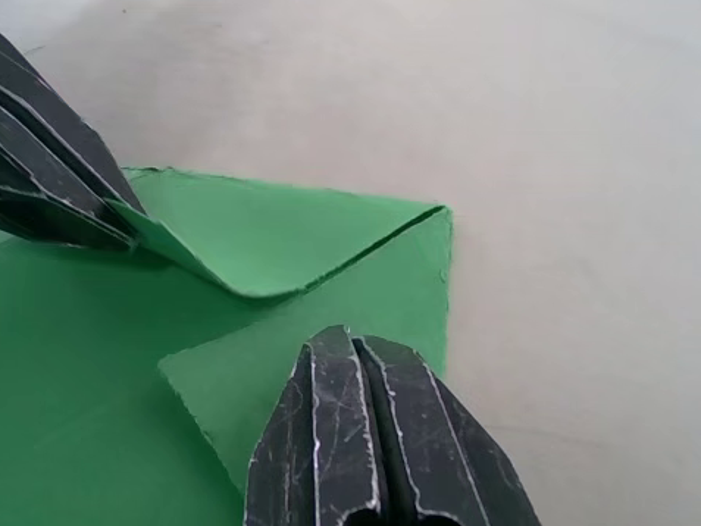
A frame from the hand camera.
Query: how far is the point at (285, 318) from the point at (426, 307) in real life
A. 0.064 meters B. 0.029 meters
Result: B.
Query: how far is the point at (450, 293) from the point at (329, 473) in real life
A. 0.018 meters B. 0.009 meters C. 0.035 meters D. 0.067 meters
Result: D.
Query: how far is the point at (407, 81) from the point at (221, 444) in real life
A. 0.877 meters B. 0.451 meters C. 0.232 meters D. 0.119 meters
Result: D.
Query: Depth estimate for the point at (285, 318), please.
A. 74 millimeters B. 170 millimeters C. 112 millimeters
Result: C.
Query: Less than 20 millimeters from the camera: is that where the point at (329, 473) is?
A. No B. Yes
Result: A.
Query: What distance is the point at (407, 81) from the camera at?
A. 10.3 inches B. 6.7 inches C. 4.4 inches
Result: B.
